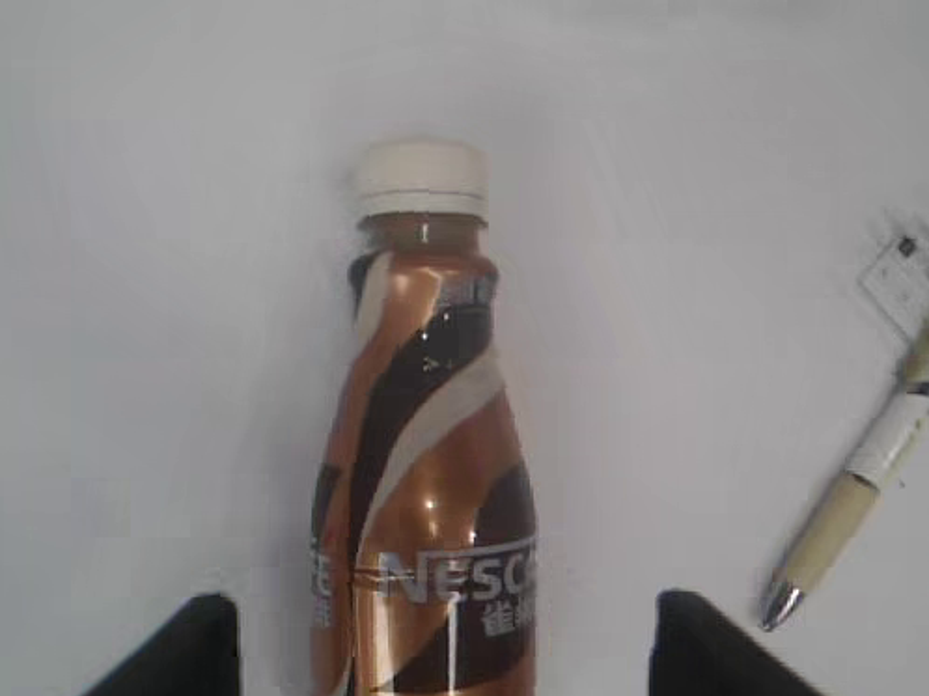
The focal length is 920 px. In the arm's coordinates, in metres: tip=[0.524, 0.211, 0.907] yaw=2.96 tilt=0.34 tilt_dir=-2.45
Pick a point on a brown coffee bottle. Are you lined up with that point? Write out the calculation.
Brown coffee bottle: at (429, 560)
Spot straight below the gripper: (351, 511)
Offset right in the image ~ 0.016 m
Offset up in the image ~ -0.010 m
Image right, in the arm's axes = (cos(yaw), sin(yaw)) = (cos(2.96), sin(2.96)) = (-0.984, 0.181)
Image up, in the arm's axes = (-sin(yaw), cos(yaw)) = (-0.181, -0.984)
Move = offset right * image right + offset up * image up = 0.016 * (-0.984, 0.181) + (-0.010) * (-0.181, -0.984) = (-0.014, 0.013) m
New position = tip + move = (0.524, 0.211) + (-0.014, 0.013) = (0.510, 0.224) m
Distance to move = sqrt((-0.014)**2 + 0.013**2) = 0.019 m
Lined up (within 0.02 m)? 0.019 < 0.02, so yes
